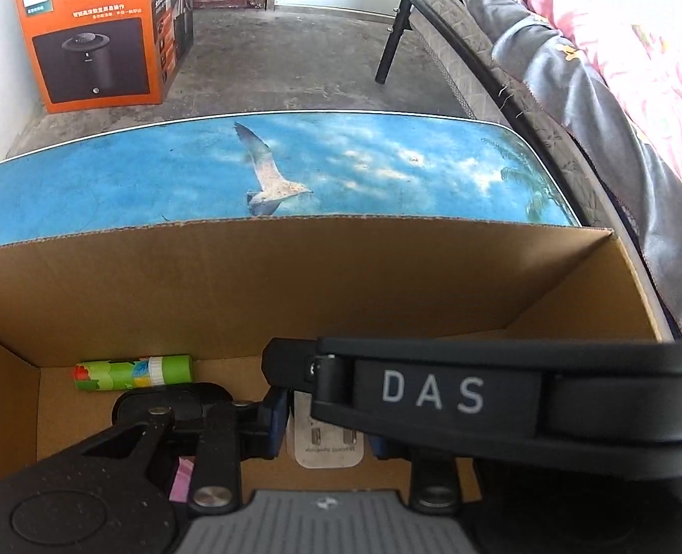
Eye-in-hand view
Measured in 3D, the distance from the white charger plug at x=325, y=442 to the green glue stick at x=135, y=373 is 0.104 m.
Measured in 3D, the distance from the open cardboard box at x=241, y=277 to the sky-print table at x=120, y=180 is 0.189 m.
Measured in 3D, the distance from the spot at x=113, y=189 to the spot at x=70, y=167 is 0.057 m.
